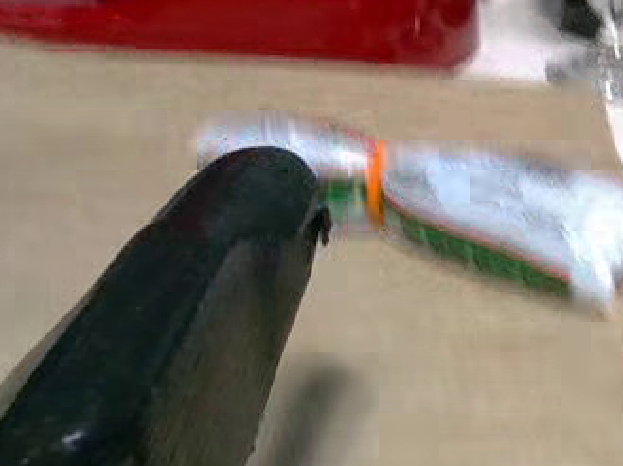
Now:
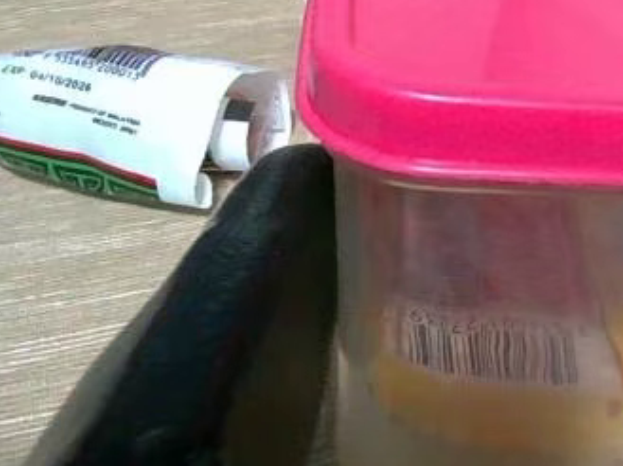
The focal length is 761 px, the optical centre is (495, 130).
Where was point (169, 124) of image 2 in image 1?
[587, 229]
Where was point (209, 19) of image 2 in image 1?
[541, 144]
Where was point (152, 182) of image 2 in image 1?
[565, 277]
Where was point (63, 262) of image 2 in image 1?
[493, 336]
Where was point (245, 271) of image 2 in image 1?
on the gripper
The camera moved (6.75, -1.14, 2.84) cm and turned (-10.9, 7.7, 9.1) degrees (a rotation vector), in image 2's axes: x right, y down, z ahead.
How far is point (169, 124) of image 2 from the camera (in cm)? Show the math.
Same point in image 1: (587, 229)
Lens distortion: small
With the camera's turn undone = (587, 229) rotated by (10.9, -7.7, -9.1) degrees = (487, 76)
Parallax in x = 487 - 169 = 318 px
Pixels from centre = 487 - 495 = -8 px
Depth = (focal length * move right - pixels from centre * move ahead) / parallax = (761 * 6.75 - (-8) * 2.84) / 318 = (5136.75 - (-22.72)) / 318 = 5159.47 / 318 = 16.2 cm
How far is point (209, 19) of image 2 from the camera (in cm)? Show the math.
Same point in image 1: (541, 144)
Lens distortion: small
With the camera's turn undone = (541, 144) rotated by (10.9, -7.7, -9.1) degrees = (429, -1)
Parallax in x = 429 - 209 = 220 px
Pixels from centre = 429 - 495 = -66 px
Depth = (focal length * move right - pixels from centre * move ahead) / parallax = (761 * 6.75 - (-66) * 2.84) / 220 = (5136.75 - (-187.44)) / 220 = 5324.19 / 220 = 24.2 cm
